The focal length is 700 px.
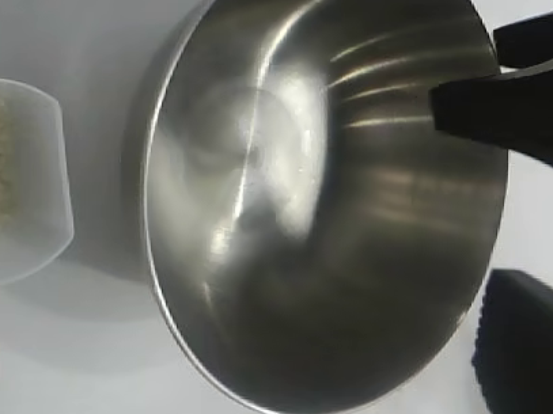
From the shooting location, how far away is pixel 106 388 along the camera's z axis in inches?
14.62

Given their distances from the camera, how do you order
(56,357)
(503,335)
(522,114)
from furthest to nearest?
1. (56,357)
2. (522,114)
3. (503,335)

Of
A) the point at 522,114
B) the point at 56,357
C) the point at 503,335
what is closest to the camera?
the point at 503,335

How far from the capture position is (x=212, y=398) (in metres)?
0.415

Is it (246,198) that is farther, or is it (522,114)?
(246,198)

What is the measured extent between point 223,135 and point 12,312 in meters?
0.142

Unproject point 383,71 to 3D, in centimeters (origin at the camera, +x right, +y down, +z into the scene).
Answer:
(5.9, -7.5, 38.5)

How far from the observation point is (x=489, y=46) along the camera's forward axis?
354 millimetres

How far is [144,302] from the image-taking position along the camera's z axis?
0.378 meters

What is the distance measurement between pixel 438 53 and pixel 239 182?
12.7 cm

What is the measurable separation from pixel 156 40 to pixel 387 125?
137 mm

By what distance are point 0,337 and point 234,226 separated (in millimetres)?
135

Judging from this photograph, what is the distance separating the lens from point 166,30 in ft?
1.188

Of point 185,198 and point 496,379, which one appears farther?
point 185,198

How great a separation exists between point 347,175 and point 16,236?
190mm

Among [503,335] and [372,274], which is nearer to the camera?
[503,335]

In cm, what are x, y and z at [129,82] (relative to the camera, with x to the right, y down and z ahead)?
(-7.5, -6.4, 35.4)

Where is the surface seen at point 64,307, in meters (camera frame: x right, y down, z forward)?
(-0.106, 0.050, 0.350)

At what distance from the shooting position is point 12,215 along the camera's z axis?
318 mm

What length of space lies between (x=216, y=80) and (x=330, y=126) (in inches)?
2.91

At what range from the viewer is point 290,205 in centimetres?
40.7

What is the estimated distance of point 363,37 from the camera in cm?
37.3

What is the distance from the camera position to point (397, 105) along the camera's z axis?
1.282 ft
